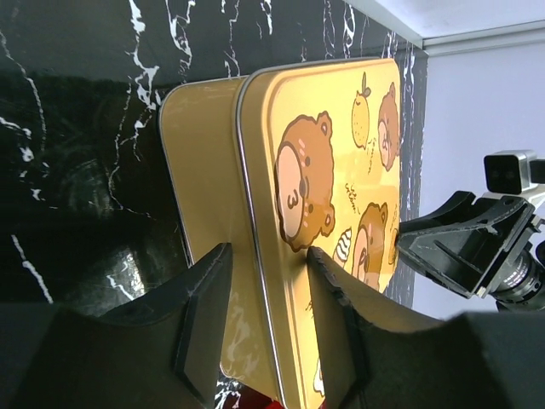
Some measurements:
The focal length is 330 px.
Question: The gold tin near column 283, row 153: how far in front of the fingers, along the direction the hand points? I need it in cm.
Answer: 1.4 centimetres

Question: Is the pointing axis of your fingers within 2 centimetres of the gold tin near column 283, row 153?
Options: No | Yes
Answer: No

